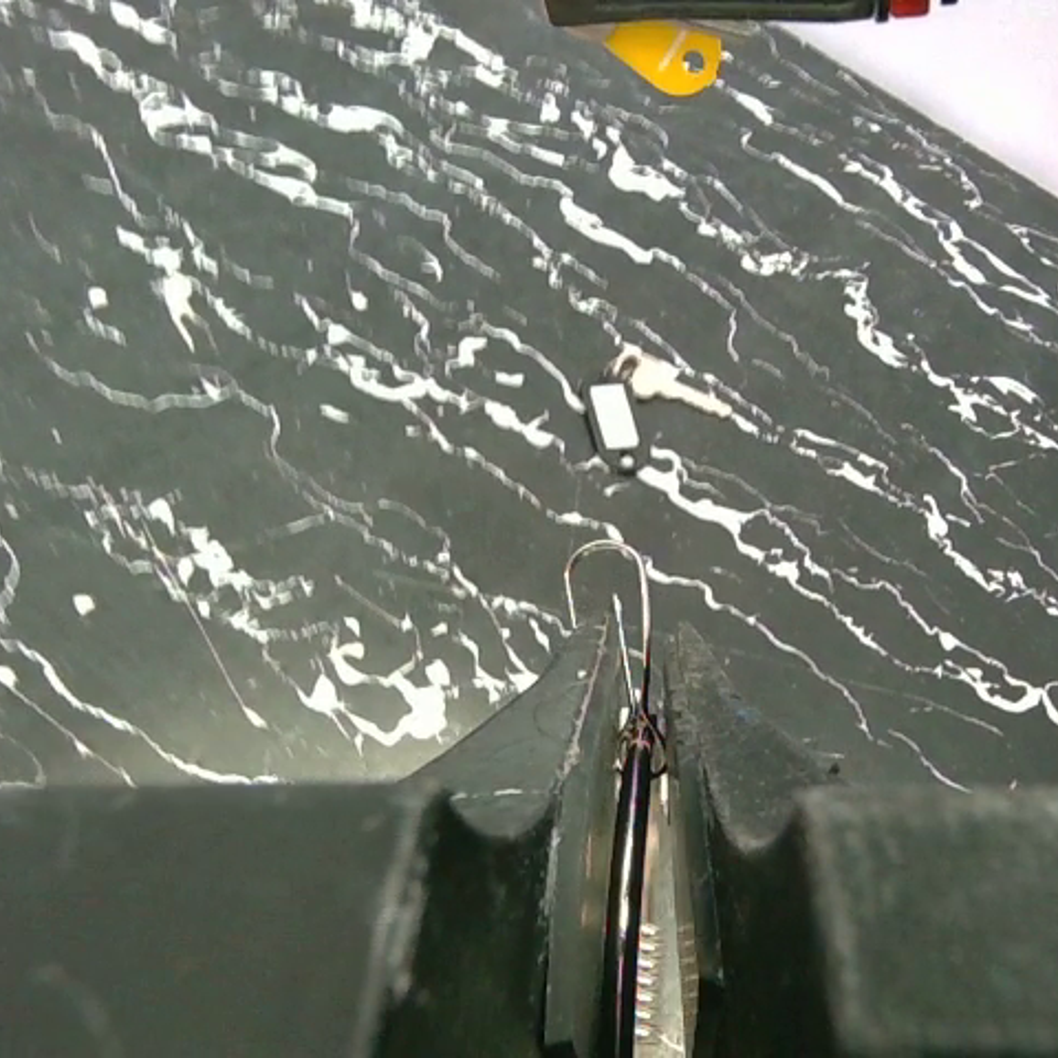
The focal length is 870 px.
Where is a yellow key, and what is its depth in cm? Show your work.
Location: (675, 56)
Edge pixels: (604, 42), (717, 70)
Size in the image = √((717 - 604)² + (70 - 42)²) = 116 px
Physical size ≈ 3.0 cm
Depth = focal length × physical size / size in the image = 870 × 3.0 / 116 = 22.5 cm
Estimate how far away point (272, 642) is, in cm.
25.8
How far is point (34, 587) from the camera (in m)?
0.25
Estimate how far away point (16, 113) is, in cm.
34.3
